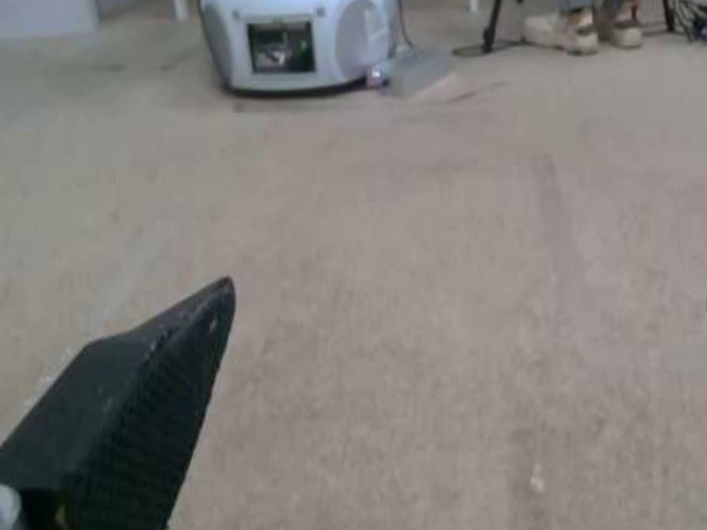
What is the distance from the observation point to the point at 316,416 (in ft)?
2.118

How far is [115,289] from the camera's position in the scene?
2.833 ft

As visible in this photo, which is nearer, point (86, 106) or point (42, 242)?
point (42, 242)

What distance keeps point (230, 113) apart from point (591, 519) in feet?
3.622

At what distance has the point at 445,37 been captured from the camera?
1.741m

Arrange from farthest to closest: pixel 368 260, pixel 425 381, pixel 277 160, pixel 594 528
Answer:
pixel 277 160 → pixel 368 260 → pixel 425 381 → pixel 594 528

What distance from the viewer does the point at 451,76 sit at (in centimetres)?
145.5

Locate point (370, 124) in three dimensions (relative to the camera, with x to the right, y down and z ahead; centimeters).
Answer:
(4.4, -24.0, 126.0)

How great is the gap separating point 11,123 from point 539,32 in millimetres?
1409

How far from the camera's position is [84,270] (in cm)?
90.7

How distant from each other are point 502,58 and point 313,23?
21.99 inches

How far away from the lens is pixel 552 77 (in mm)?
1418

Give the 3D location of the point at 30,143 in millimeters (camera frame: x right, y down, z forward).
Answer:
(-699, -199, 1310)

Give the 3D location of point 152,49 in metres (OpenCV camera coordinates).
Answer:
(-0.610, -0.498, 1.799)

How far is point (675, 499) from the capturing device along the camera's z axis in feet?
1.697

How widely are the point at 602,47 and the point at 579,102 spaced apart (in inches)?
16.54

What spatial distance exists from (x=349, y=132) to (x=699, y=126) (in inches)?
30.61

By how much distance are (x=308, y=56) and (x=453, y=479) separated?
99.8 cm

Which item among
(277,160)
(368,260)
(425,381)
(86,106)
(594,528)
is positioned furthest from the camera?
(86,106)

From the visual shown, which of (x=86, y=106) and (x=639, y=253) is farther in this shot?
(x=86, y=106)

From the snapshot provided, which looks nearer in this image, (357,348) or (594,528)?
(594,528)

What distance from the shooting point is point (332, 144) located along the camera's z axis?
120.0 centimetres

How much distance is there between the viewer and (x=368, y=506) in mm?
553
